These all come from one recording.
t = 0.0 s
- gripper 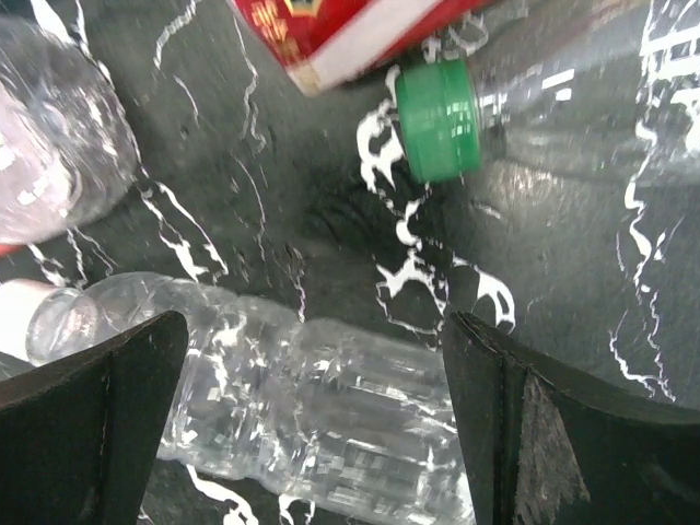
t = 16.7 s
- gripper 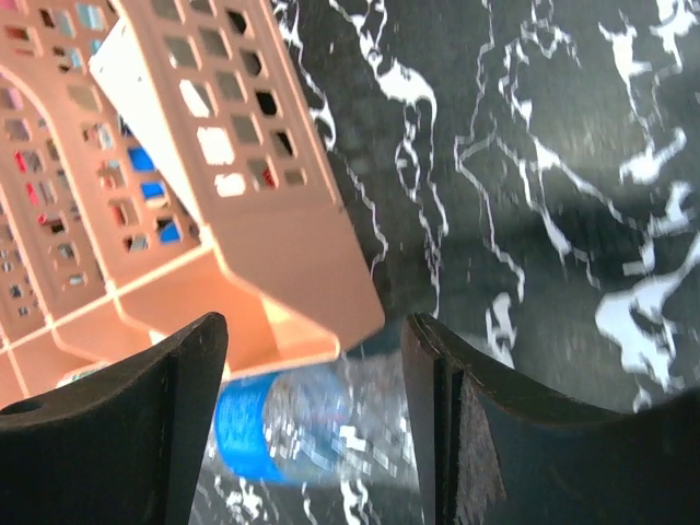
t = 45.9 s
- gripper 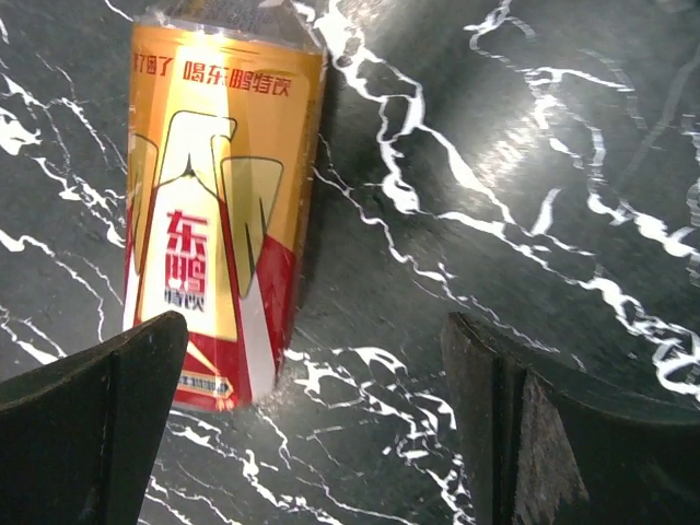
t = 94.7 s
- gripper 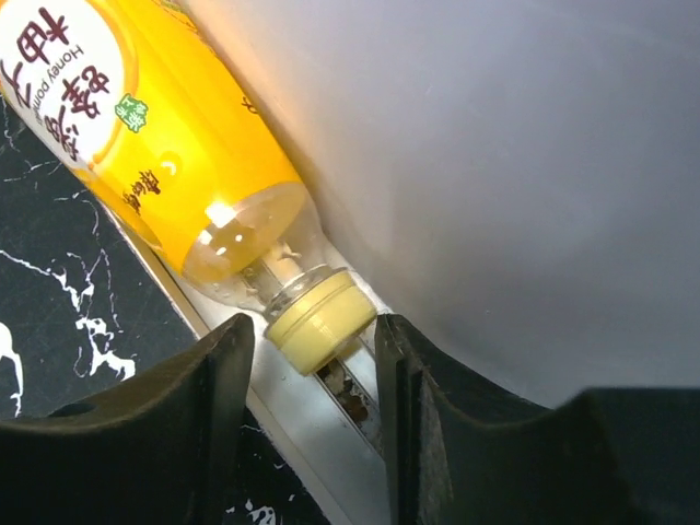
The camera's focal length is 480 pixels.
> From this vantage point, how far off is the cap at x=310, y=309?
Maybe 12 cm.
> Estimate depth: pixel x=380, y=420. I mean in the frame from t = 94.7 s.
14 cm from the camera.
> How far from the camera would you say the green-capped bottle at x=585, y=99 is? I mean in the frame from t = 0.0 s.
Roughly 12 cm from the viewpoint.
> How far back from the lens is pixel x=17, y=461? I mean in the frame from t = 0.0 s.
7 cm or so.
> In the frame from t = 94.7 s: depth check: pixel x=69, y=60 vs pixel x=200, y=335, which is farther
pixel x=200, y=335
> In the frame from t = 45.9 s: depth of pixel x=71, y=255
About 24 cm.
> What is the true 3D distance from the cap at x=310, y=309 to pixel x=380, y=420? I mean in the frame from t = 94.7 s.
Approximately 4 cm.
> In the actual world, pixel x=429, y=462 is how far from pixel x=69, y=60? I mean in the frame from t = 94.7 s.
The distance is about 13 cm.
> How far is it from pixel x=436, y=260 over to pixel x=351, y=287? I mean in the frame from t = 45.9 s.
Straight line: 4 cm.
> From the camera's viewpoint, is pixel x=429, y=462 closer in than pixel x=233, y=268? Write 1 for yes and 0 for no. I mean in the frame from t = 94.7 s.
1
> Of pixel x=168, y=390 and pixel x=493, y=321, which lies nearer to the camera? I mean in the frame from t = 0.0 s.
Pixel x=168, y=390, it seems.
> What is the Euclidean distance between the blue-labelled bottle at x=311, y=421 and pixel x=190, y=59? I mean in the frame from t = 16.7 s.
It comes to 17 cm.
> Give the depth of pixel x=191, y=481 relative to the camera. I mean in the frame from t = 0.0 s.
The camera is 25 cm from pixel x=191, y=481.
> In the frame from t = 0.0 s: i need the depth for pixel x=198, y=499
26 cm from the camera.
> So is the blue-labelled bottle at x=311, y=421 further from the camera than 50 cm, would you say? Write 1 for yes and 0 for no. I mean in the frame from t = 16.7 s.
0
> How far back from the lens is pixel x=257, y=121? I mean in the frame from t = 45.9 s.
15 cm.
